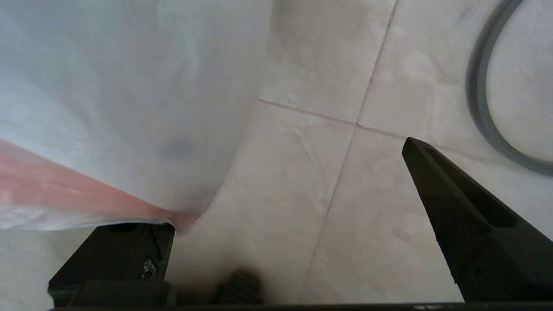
what depth is the surface at (530, 91) at
Give it in millimetres. No need to be exact. Answer in a sentence. Answer: I'd estimate 311 millimetres.
How far away does the surface at (389, 265) sit from the point where this was shot? Give it in millimetres. No need to be exact. Answer in a sentence. Answer: That's 422 millimetres.
Can you tell if the surface at (471, 169) is closer to the camera than the surface at (510, 23)? Yes or no? Answer: No.
From the camera, how far is the surface at (373, 180)? Give it in millimetres. No need to be exact. Tell me briefly. Answer: About 382 millimetres.
How far does the camera sit from the surface at (253, 162)? Give it in millimetres. No need to be exact. Tell me briefly. Answer: Looks like 409 millimetres.
Looking at this photo, what's the depth of the surface at (364, 189)? Give it in millimetres. No need to be exact. Tell me briefly. Answer: Estimated at 389 millimetres.
